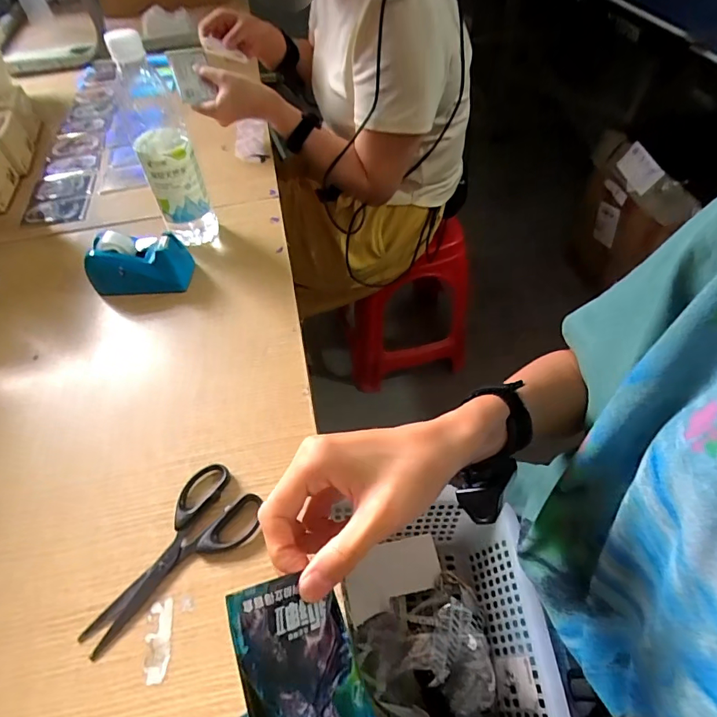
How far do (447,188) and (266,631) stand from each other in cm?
85.0

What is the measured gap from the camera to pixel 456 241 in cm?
106.7

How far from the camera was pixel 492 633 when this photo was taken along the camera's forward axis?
1.555 ft

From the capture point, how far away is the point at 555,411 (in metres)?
0.403

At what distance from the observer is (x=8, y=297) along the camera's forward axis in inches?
22.18

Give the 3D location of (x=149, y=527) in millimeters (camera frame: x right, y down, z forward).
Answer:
(-174, 141, 374)

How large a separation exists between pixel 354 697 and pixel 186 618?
15.7 cm

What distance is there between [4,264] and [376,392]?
0.982 metres

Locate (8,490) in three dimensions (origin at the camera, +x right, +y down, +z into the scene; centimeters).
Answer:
(-31.7, 12.0, 40.5)

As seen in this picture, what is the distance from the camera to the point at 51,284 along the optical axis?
22.70 inches

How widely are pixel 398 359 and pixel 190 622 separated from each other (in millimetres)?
970

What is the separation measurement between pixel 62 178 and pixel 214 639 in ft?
2.428

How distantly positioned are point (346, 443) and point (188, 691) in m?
0.212

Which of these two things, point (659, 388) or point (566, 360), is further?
point (566, 360)

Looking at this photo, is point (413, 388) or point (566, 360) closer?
point (566, 360)

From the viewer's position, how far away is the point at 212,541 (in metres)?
0.356

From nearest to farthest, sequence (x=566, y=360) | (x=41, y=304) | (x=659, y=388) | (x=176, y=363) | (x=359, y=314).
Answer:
(x=659, y=388), (x=566, y=360), (x=176, y=363), (x=41, y=304), (x=359, y=314)

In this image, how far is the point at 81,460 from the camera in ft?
1.379

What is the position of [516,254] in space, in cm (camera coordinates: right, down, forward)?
(51.7, -34.1, 146.8)

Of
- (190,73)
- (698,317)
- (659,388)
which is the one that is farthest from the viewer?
(190,73)

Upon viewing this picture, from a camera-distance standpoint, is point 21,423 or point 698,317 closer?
point 698,317

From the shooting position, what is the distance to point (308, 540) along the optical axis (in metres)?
0.282

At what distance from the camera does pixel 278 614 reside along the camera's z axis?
0.233m
